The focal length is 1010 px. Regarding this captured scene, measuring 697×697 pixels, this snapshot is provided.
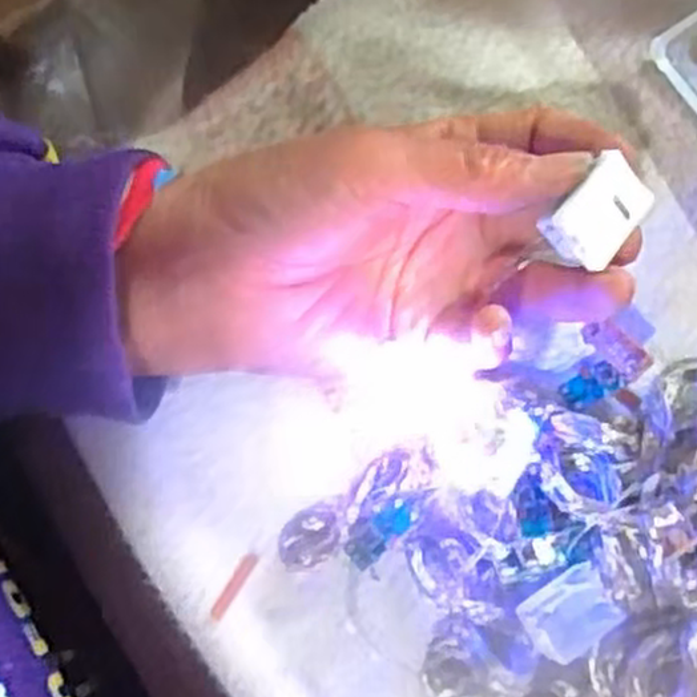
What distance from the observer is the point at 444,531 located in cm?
30.1

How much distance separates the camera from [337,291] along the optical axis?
0.284m

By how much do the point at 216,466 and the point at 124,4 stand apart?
69.9cm

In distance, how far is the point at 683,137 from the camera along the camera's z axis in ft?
1.048

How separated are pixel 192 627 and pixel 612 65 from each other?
8.60 inches

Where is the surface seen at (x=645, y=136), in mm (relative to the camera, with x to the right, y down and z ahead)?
(98, -70, 320)

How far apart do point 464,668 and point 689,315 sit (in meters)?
0.127

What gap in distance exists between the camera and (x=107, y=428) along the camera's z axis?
312 millimetres

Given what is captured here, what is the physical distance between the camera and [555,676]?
292 mm

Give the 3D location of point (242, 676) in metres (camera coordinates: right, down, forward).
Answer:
(-0.029, 0.091, 0.295)

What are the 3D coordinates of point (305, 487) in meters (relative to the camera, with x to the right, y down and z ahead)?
(-0.013, 0.041, 0.313)

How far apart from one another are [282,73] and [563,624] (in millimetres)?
195

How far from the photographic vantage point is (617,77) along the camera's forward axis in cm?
32.3

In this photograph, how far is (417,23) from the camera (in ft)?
1.086

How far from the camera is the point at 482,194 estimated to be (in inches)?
10.10

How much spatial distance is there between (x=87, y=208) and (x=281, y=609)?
5.10 inches

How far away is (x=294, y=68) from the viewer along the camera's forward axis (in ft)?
1.093
